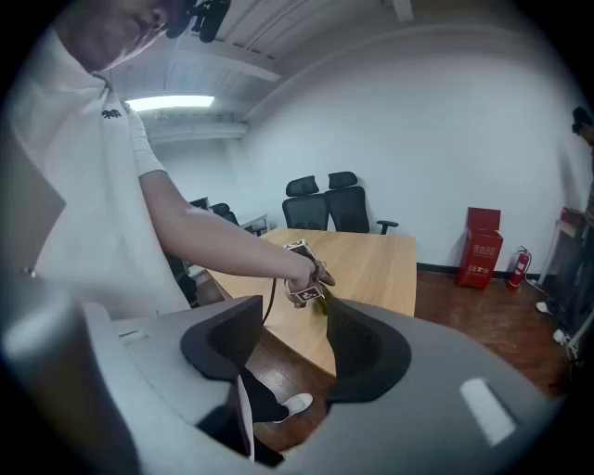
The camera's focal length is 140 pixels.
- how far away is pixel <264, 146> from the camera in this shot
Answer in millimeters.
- I'd estimate 1547 millimeters.
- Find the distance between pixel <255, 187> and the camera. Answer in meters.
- Approximately 1.915 meters.
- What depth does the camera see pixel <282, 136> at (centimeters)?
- I'd estimate 136.3 centimeters.
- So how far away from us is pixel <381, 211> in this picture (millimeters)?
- The depth is 1135 millimeters.
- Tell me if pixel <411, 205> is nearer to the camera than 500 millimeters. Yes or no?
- no
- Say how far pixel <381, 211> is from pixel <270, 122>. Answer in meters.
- Close to 1.550 meters.
